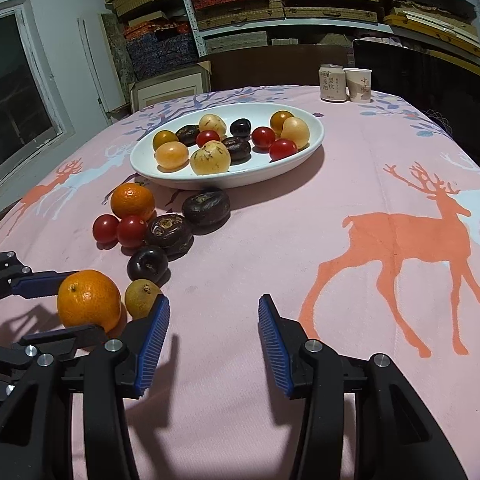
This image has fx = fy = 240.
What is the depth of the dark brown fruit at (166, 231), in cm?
20.4
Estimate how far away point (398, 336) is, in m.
0.102
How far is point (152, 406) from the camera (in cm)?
10.7
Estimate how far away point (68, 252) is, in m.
0.230
